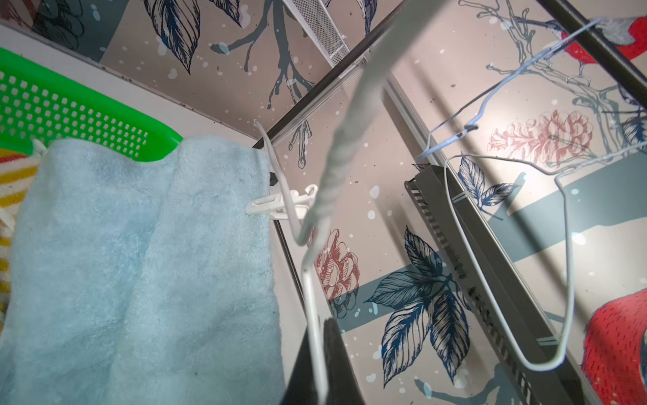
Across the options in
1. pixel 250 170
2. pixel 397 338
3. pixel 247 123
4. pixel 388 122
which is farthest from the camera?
pixel 247 123

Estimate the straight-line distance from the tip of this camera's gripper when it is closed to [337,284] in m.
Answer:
0.599

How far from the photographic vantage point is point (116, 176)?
0.598 feet

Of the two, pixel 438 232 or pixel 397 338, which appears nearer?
pixel 438 232

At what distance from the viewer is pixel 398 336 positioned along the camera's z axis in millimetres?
575

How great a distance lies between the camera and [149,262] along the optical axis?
17.2 cm

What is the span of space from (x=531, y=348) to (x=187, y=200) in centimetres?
48.5

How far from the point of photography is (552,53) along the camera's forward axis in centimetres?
48.4

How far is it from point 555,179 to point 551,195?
0.033 metres

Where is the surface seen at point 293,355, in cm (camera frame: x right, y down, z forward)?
(-5.6, 28.9, 45.1)

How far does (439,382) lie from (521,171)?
48.0 centimetres

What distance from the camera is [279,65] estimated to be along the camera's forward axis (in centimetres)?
62.3

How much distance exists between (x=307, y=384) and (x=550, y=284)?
0.613 meters

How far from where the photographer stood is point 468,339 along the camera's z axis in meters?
0.506

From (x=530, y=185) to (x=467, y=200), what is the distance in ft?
0.454

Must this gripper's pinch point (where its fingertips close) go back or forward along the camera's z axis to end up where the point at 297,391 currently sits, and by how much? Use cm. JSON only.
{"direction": "back", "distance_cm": 3.4}

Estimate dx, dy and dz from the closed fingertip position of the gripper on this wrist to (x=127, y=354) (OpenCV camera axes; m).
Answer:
(-0.124, 0.041, 0.049)

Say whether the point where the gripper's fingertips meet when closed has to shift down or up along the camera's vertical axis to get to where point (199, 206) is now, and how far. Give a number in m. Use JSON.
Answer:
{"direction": "up", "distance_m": 0.045}

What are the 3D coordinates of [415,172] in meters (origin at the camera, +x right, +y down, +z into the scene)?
(0.248, -0.068, 0.598)

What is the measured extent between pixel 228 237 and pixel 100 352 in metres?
0.104

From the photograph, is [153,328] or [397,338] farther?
[397,338]

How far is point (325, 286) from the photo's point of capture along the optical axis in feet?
2.233

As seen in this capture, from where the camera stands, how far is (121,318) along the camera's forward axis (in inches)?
6.32

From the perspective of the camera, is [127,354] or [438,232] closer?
[127,354]

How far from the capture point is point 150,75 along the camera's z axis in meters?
0.514

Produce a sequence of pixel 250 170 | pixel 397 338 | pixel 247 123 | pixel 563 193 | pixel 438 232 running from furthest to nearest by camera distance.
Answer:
pixel 247 123, pixel 397 338, pixel 563 193, pixel 438 232, pixel 250 170

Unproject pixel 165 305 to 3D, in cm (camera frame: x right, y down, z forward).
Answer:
(-11.0, 6.9, 15.9)
